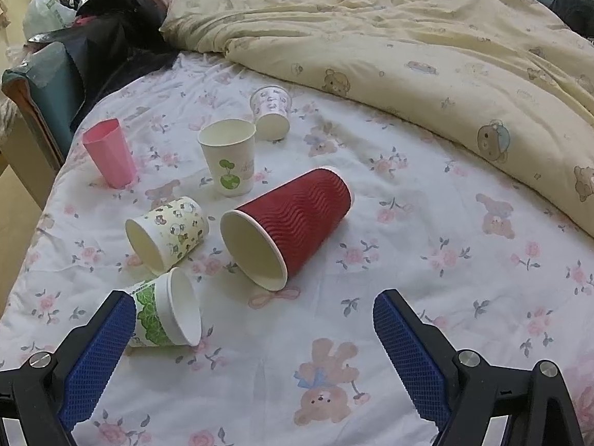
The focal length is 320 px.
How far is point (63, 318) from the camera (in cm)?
29.2
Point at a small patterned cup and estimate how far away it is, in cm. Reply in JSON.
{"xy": [272, 111], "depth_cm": 45.2}
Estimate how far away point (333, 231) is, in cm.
31.5
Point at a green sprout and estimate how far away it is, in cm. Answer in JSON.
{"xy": [230, 156], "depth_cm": 35.6}
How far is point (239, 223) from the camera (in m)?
0.28
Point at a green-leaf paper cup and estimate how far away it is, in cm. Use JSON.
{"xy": [163, 309], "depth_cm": 23.2}
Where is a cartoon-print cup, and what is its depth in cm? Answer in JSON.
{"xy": [168, 232], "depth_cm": 30.0}
